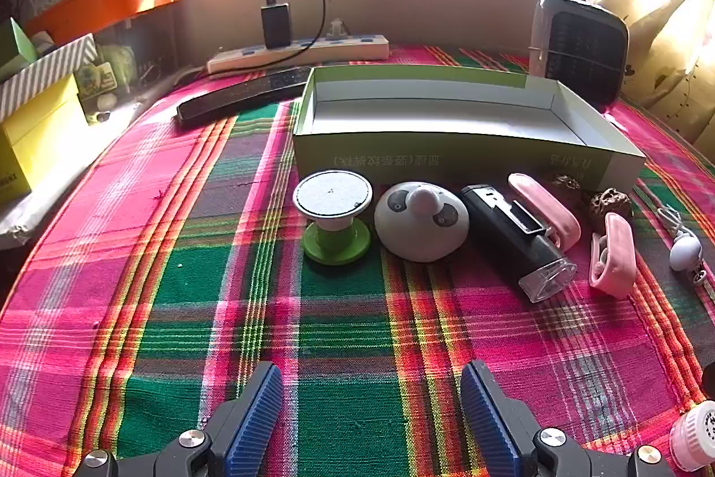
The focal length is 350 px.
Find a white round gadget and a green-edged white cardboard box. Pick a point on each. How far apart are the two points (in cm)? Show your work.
White round gadget: pixel (420, 219), depth ≈ 15.5 cm
Green-edged white cardboard box: pixel (385, 121), depth ≈ 25.8 cm
Difference across the image ≈ 9.8 cm
Depth difference = 25.8 - 15.5 = 10.3 cm
Distance = √(difference across the image² + depth difference²) = √(9.8² + 10.3²) = 14.2 cm
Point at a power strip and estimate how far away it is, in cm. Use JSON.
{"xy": [353, 47], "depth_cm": 39.7}
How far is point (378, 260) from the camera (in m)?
0.163
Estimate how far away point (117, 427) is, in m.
0.106
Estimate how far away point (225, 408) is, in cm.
8.7
